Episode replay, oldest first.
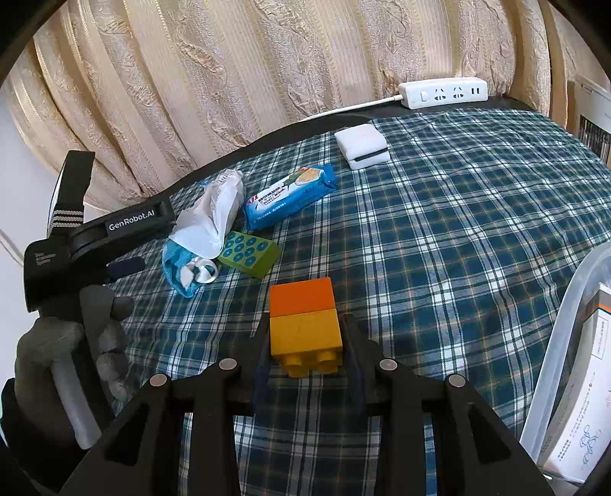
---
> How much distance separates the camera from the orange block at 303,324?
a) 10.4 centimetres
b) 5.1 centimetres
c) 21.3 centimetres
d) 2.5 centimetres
a
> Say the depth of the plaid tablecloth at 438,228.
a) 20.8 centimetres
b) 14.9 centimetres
b
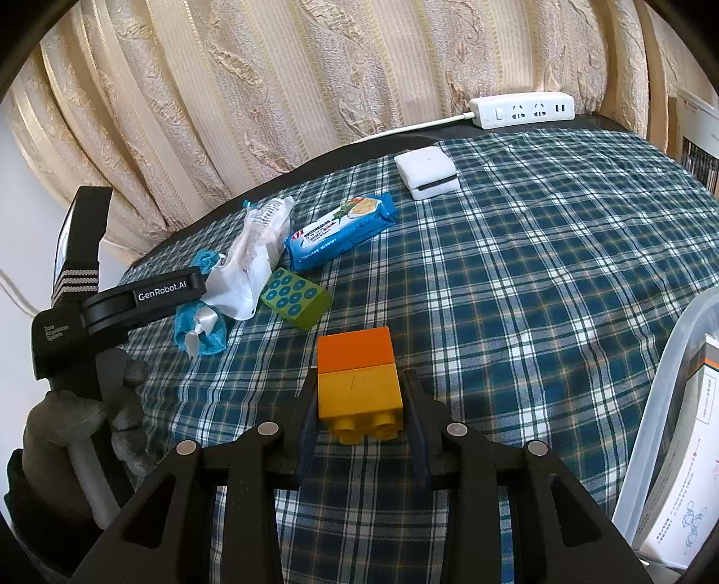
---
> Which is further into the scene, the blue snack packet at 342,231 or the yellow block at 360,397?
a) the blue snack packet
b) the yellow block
a
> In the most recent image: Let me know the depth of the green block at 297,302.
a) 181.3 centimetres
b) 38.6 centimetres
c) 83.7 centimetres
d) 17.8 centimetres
d
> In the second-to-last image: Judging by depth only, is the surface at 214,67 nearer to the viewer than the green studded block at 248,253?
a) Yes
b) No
b
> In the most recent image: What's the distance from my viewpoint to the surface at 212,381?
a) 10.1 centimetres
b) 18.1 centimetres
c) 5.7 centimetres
b
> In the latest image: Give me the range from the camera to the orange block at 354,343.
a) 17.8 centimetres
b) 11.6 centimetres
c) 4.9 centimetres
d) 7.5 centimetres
b
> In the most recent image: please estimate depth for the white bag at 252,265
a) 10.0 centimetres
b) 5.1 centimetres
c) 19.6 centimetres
c
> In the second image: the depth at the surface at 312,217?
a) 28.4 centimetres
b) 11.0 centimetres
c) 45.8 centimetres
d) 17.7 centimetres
a
